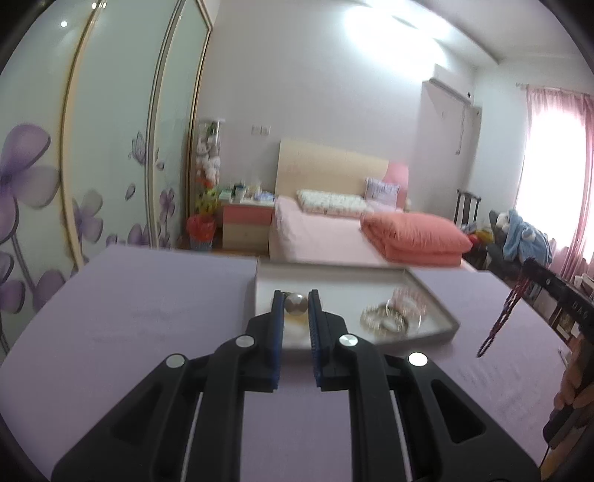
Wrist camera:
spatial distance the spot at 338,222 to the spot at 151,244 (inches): 55.2
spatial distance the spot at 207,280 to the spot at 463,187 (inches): 135.4
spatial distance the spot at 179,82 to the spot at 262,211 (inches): 52.3
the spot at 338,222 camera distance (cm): 175.3
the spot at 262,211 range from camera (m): 1.941
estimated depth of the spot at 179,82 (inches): 49.9
